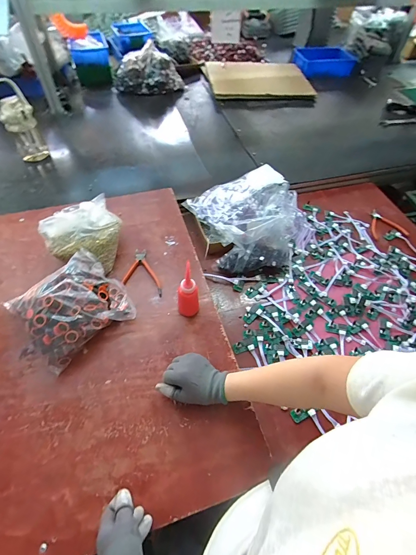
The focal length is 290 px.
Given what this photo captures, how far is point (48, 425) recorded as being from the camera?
0.514 meters

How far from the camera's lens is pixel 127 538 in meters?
0.366

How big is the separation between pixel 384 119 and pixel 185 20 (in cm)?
170.5

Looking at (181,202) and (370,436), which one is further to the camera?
(181,202)

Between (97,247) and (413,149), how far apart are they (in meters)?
1.338

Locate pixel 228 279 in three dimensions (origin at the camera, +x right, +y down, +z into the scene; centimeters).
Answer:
(5.8, 0.5, 81.8)

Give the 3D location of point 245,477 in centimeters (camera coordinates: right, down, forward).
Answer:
(6.2, 33.3, 48.4)

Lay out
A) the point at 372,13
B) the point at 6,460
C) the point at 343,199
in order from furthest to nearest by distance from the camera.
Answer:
the point at 372,13
the point at 343,199
the point at 6,460

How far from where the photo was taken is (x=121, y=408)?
539 mm

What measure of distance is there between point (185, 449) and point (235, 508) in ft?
0.384

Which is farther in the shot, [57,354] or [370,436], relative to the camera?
[57,354]

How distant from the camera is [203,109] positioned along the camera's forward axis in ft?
4.350

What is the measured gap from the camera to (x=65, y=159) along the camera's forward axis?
1.074 metres

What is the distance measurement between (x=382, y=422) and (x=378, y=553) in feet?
0.322

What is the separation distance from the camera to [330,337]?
725mm

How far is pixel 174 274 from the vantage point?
727 millimetres

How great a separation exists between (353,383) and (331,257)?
59.0 centimetres

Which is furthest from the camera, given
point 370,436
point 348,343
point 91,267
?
point 348,343

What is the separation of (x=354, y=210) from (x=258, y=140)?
1.541ft

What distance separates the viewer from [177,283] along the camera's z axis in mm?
712

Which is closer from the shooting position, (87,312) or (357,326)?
(87,312)

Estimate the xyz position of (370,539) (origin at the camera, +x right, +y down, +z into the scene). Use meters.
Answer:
(0.107, 0.173, 0.192)

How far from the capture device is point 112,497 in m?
0.458
